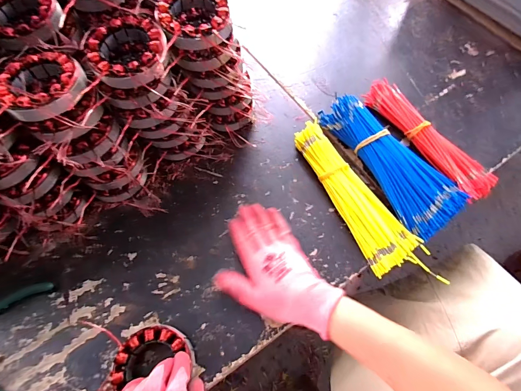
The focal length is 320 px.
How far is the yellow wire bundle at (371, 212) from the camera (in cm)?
46.1
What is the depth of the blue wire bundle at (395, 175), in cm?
48.4
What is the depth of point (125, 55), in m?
0.35
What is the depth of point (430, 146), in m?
0.50
